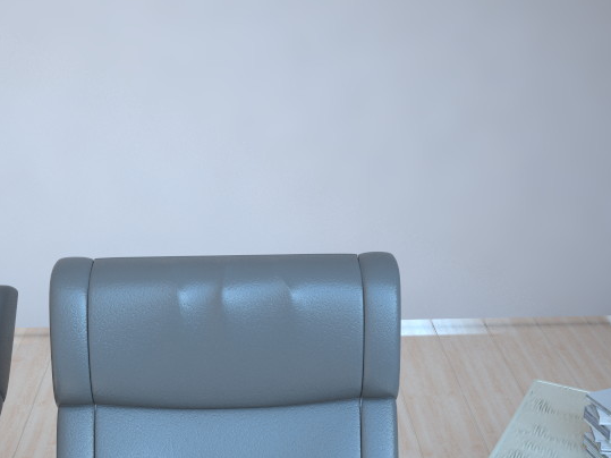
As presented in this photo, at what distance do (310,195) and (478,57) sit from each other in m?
0.95

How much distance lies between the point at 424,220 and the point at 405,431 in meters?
1.09

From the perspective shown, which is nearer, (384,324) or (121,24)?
(384,324)

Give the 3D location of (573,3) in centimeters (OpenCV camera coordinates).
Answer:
(114, -96, 430)

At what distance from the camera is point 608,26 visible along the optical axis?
14.2ft

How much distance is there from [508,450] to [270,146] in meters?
2.00

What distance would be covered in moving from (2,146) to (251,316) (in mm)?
2615

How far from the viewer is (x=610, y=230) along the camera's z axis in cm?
466

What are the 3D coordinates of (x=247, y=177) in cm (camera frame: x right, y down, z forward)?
(-26, -23, 446)

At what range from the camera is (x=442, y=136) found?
446 centimetres

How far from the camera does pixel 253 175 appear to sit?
4.46 meters

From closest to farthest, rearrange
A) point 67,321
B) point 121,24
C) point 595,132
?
point 67,321 → point 121,24 → point 595,132

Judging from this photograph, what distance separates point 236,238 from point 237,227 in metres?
0.05

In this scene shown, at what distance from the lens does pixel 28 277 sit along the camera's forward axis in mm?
4548

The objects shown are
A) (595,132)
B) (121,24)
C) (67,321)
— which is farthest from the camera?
(595,132)

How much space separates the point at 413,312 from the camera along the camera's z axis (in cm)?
474

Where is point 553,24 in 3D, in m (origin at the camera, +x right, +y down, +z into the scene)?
(1.07, -0.88, 4.32)

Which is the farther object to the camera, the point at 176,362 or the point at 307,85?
the point at 307,85

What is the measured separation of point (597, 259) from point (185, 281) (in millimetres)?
3079

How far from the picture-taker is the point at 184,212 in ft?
14.8

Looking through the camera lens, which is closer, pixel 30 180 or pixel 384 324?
pixel 384 324

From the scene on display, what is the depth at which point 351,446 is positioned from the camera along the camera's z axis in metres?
2.10

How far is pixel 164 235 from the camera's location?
4526 millimetres
